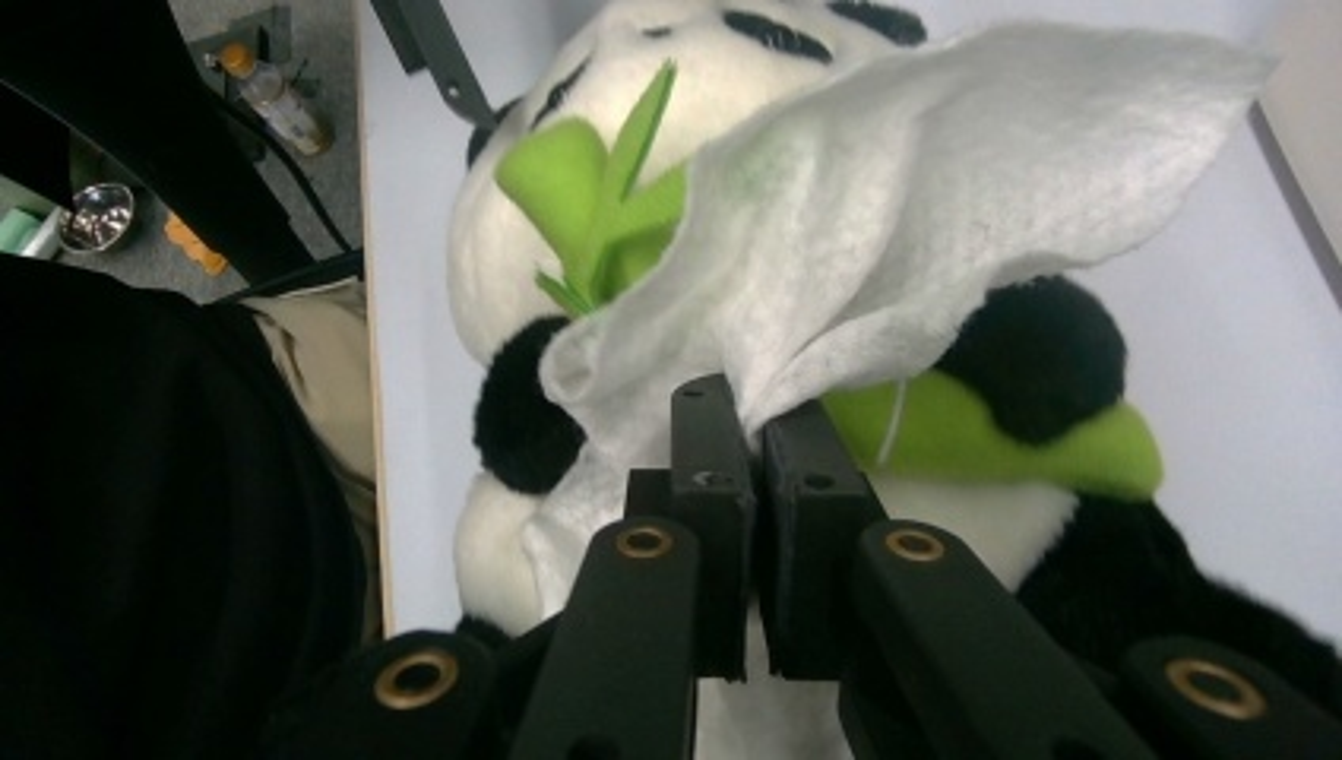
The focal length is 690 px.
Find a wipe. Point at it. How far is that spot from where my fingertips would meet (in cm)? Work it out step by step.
Where the fingertips would meet: at (725, 420), depth: about 11.2 cm
Wipe: at (998, 153), depth: about 9.2 cm
Forward = object depth - fingertip depth = 9.2 - 11.2 = -2.0 cm
Right of the fingertips: about 3.5 cm
Down from the fingertips: about -3.7 cm
Total distance = sqrt(forward^2 + right^2 + down^2) = sqrt((-2.0)^2 + 3.5^2 + (-3.7)^2) = 5.5 cm
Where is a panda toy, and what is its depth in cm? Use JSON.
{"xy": [1017, 463], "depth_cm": 9.6}
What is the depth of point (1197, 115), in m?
0.085
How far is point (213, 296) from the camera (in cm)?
106.7
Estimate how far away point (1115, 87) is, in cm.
8.7
